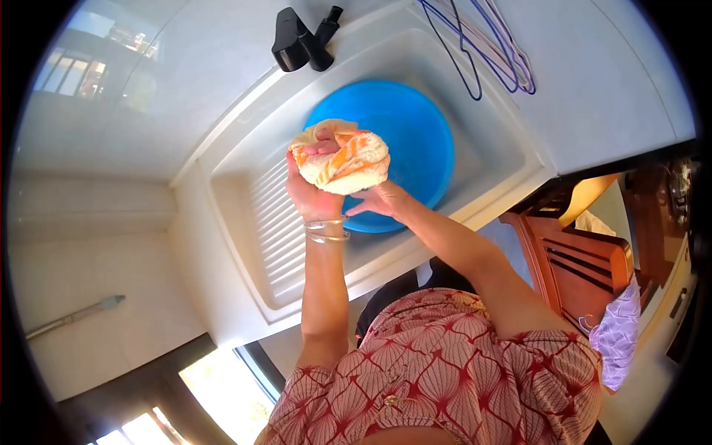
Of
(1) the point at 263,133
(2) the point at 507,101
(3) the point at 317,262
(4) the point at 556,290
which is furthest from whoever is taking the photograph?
(4) the point at 556,290

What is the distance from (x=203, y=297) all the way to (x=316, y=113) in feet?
2.01

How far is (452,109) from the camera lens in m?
0.53

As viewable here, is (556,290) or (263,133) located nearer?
(263,133)

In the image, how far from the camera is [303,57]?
9.76 inches

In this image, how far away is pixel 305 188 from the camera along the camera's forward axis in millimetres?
295

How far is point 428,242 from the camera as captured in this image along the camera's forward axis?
1.241 feet

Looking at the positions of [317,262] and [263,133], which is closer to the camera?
[317,262]

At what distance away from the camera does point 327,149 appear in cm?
26.2

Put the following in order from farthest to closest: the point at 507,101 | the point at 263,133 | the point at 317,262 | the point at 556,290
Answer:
the point at 556,290 > the point at 263,133 > the point at 507,101 > the point at 317,262

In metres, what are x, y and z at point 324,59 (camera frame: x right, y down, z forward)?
(-0.073, -0.364, 0.411)

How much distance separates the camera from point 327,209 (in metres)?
0.29

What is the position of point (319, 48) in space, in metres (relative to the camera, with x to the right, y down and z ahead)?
(-0.080, -0.374, 0.382)

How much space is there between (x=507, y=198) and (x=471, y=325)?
0.970 feet

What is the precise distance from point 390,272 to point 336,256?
0.14m

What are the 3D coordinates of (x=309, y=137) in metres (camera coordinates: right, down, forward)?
(-0.065, -0.116, 0.294)

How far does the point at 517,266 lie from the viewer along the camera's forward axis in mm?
1037

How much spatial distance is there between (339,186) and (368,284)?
23.4 centimetres

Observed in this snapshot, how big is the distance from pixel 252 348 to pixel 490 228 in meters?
1.21

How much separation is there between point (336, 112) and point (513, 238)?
103.2 centimetres

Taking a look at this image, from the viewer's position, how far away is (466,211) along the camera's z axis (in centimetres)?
39.6

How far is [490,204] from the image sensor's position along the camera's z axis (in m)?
0.39
